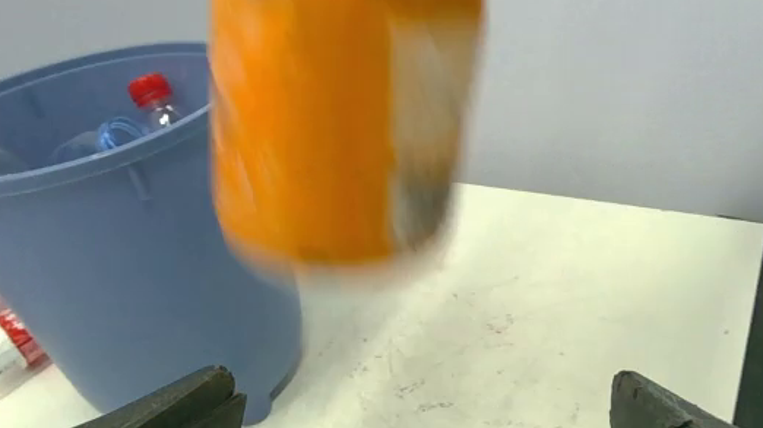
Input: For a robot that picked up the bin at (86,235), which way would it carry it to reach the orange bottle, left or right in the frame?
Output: right
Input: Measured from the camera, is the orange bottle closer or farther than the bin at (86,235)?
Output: closer
